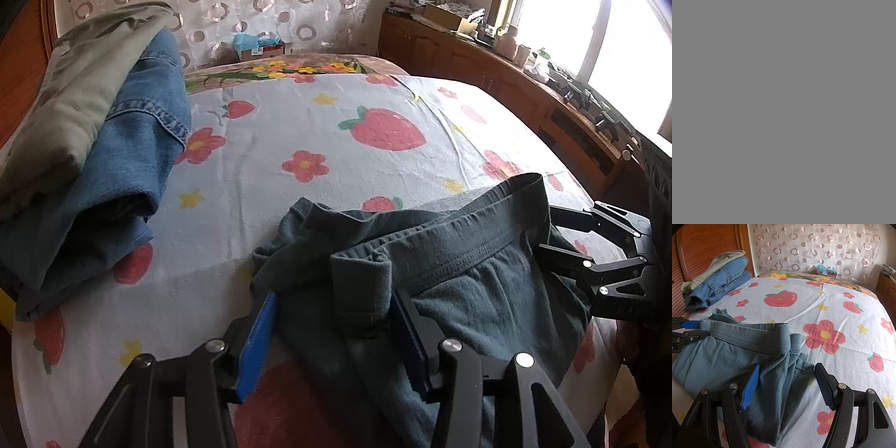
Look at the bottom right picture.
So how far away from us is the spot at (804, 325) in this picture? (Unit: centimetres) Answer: 17.3 cm
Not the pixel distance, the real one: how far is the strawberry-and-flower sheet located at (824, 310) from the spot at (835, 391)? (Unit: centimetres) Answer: 16.6 cm
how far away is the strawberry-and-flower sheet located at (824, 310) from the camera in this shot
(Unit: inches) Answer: 7.7 in
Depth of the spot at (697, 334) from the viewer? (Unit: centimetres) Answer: 13.8 cm
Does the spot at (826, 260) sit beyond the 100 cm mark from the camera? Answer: yes
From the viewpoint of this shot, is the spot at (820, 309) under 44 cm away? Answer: yes
